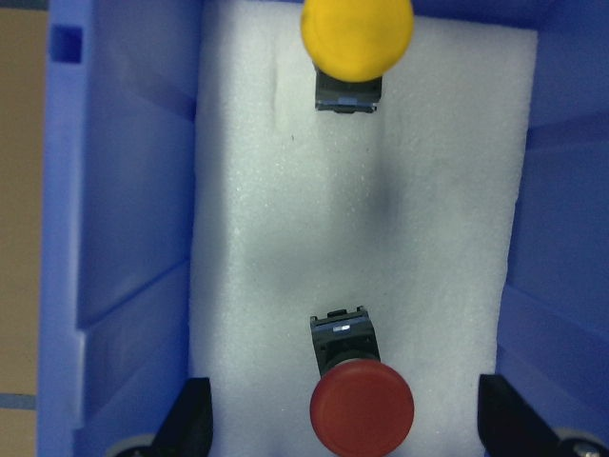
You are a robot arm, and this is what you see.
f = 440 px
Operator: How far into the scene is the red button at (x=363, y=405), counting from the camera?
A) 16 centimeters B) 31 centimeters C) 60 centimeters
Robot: A)
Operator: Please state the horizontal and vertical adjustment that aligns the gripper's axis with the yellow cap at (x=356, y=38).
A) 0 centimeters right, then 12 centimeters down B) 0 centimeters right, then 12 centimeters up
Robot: B)
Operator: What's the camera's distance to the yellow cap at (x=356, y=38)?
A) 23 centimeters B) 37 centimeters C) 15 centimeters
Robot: C)
